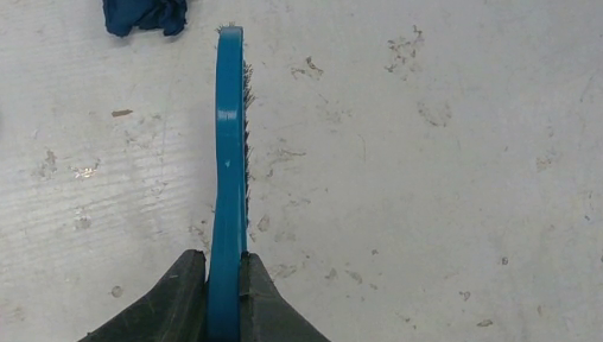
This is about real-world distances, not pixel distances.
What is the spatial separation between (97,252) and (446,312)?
0.759 feet

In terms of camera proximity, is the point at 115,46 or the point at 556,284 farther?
the point at 556,284

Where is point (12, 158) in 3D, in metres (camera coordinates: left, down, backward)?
(0.174, -0.008, -0.292)

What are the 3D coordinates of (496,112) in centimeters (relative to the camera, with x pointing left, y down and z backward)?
(-13.4, -4.0, -37.8)

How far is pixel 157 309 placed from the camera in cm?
9.2

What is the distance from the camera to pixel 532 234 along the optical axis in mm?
374

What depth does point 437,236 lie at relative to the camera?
35.6cm

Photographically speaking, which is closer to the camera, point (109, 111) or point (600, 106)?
point (109, 111)

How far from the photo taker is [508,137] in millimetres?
378

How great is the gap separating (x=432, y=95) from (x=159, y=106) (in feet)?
0.604

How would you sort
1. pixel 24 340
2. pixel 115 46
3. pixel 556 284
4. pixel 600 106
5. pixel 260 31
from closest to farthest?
pixel 24 340 < pixel 115 46 < pixel 260 31 < pixel 556 284 < pixel 600 106

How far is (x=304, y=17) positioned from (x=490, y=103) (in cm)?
14.3

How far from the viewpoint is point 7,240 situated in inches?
11.24

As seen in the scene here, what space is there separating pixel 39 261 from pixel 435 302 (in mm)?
255

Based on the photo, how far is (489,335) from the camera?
1.174ft

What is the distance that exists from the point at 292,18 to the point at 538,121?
0.188 metres

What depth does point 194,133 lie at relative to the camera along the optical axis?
1.055ft

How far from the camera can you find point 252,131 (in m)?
0.331

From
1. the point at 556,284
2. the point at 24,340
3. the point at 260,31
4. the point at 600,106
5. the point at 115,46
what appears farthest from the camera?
the point at 600,106

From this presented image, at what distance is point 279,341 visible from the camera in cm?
7.9

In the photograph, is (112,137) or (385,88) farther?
(385,88)

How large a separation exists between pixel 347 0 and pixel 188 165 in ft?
0.508

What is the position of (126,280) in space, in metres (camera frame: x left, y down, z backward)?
(0.107, 0.067, -0.301)
